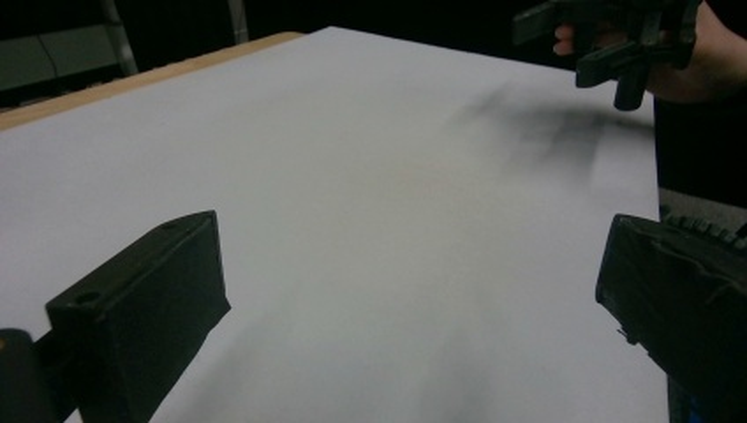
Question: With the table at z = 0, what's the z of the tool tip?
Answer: 88 mm

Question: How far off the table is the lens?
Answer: 165 mm

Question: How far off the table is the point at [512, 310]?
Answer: 0 mm

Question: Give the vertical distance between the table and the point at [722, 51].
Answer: 82 mm

